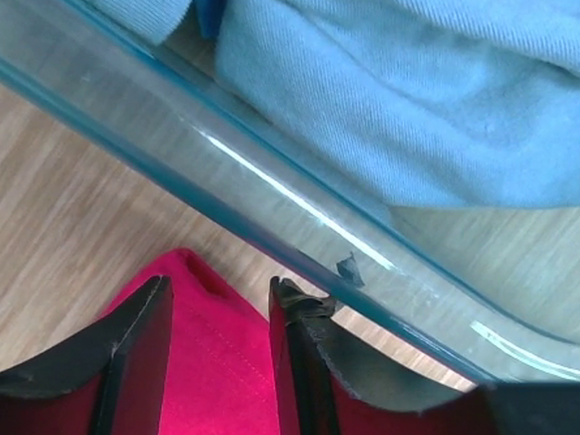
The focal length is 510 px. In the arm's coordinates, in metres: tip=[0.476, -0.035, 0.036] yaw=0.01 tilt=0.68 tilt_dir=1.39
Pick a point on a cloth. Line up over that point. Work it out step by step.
Cloth: pixel (454, 64)
Going straight down, the gripper lands at: (211, 275)
Gap right in the image ≈ 0.054 m
Gap up in the image ≈ 0.062 m
Image right, in the arm's axes = (cos(yaw), sin(yaw)) = (cos(0.01), sin(0.01)) = (1.000, 0.010)
Image up, in the arm's axes = (-sin(yaw), cos(yaw)) = (-0.010, 1.000)
Move = gap right × image right + gap up × image up = 0.054 × (1.000, 0.010) + 0.062 × (-0.010, 1.000) = (0.053, 0.063) m
New position = tip + move = (0.476, -0.035) + (0.053, 0.063) = (0.529, 0.028) m
Distance to move = √(0.053² + 0.063²) = 0.082 m
Already lined up (within 0.02 m)? 0.082 ≥ 0.02, so no
